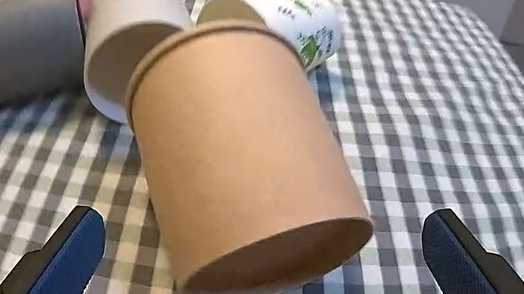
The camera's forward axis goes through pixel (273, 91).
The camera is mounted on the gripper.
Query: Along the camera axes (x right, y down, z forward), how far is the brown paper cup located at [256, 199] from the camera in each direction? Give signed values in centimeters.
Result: (-0.2, 2.8, 11.0)
